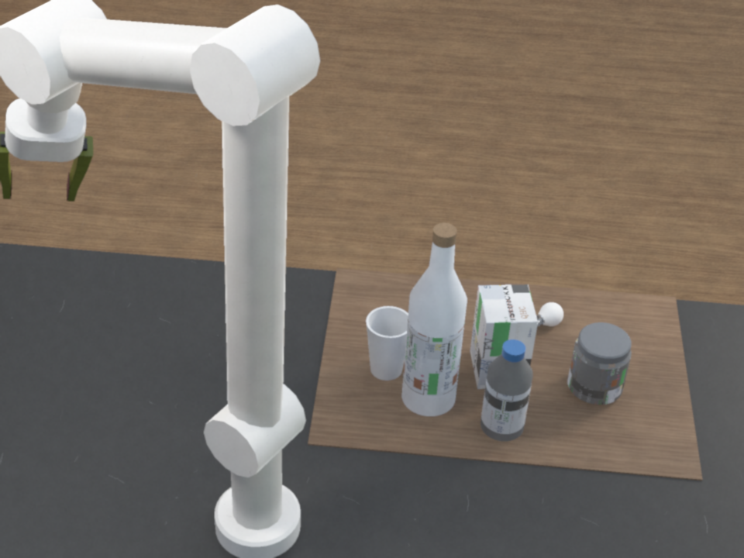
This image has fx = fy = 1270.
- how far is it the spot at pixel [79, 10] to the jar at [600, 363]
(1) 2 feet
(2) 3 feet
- 2
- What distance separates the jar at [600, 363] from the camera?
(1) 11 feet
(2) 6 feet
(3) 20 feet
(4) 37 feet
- 2
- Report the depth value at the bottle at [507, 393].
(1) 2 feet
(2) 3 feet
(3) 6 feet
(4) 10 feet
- 3
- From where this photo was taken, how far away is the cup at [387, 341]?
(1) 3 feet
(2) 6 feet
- 2
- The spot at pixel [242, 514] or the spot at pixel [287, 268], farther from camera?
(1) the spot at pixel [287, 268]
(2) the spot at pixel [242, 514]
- 1
